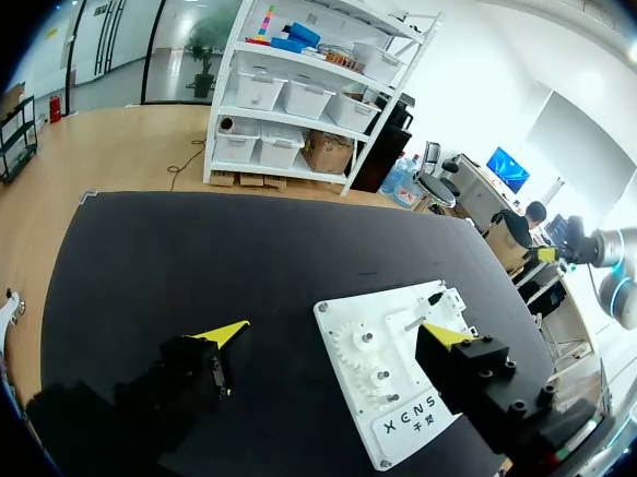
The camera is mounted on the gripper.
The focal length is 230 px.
Q: How much distance lies between point column 252, row 147 and point column 233, row 290, point to point? I need it in centimetres. Answer in JSON.
A: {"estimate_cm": 126.1}
Q: Compute the depth of point column 233, row 290 in camera coordinates. I need it in centimetres. Answer in JSON.
A: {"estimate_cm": 27.1}
Q: I'm wondering how far point column 213, row 138 is from point column 224, row 336. I need it in centimetres. Answer in JSON.
A: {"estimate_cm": 140.9}
Q: In terms of depth, which comes first from the camera: point column 502, row 317 or point column 252, row 147? Answer in JSON.
A: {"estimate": "point column 502, row 317"}
